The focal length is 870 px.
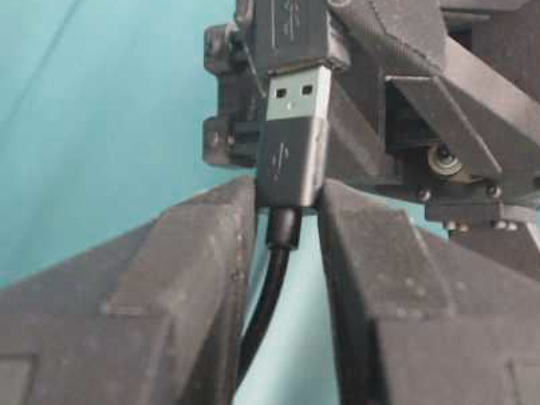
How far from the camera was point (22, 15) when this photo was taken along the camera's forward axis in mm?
306

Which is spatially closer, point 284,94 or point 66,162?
point 284,94

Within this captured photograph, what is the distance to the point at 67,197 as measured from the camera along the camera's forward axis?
1.211 feet

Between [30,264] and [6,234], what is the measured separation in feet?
0.083

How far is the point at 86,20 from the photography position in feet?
1.099

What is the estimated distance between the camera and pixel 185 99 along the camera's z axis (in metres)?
0.416

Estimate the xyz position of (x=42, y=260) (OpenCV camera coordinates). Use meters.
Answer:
(-0.096, 0.025, 0.372)

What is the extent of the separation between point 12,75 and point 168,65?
0.093 m

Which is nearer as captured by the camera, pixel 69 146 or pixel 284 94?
pixel 284 94

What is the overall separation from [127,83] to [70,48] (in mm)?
43

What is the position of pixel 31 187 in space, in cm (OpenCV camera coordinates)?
(-9.4, -0.6, 34.7)

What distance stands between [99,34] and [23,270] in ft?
0.336

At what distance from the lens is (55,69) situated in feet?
1.085

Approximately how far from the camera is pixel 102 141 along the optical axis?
1.225 ft

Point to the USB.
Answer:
[298, 105]

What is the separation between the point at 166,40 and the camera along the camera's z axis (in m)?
0.384

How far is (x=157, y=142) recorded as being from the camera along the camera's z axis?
41.1 centimetres
